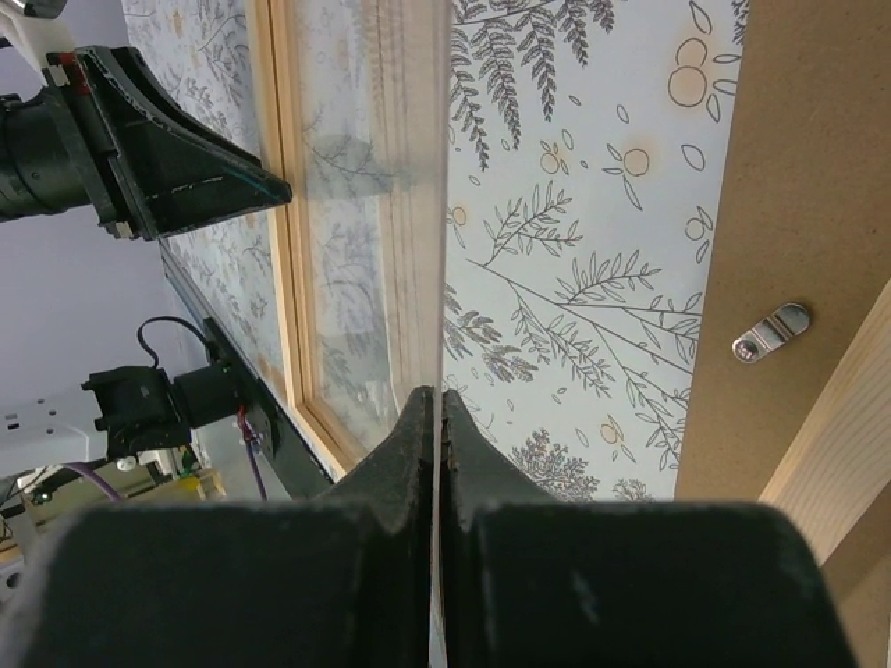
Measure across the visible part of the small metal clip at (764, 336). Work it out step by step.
Actual size ≈ 2.2 cm
Opposite edges: (737, 355), (806, 309)
Apparent size = sqrt((806 - 737)^2 + (355 - 309)^2) = 83 px
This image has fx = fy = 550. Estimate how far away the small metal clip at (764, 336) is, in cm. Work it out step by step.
Distance = focal length * actual size / apparent size = 550 * 2.2 / 83 = 14.6 cm
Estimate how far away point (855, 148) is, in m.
0.116
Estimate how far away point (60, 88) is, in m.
0.266
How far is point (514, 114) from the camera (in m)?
0.192
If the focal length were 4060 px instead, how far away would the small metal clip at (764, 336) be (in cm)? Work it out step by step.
Distance = focal length * actual size / apparent size = 4060 * 2.2 / 83 = 107.6 cm
